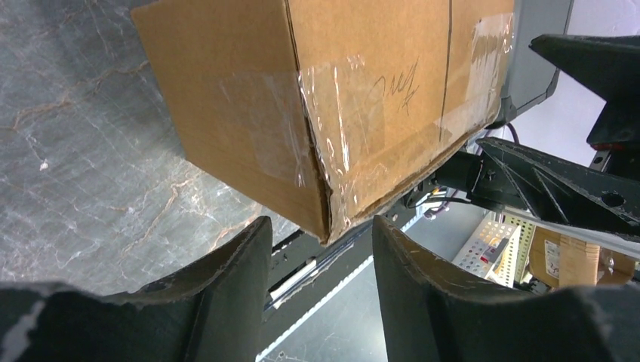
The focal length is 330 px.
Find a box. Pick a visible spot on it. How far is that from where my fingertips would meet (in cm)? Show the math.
Where the fingertips would meet: pixel (321, 222), depth ≈ 14.9 cm
Box: pixel (330, 94), depth ≈ 12.7 cm
Forward = object depth - fingertip depth = 12.7 - 14.9 = -2.2 cm
Right of the fingertips ≈ 0.4 cm
Down from the fingertips ≈ -5.3 cm
Straight-line distance = sqrt(forward^2 + right^2 + down^2) = sqrt((-2.2)^2 + 0.4^2 + (-5.3)^2) = 5.8 cm
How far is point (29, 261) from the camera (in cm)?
20.5
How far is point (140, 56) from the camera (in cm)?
21.6
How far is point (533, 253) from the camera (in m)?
0.982
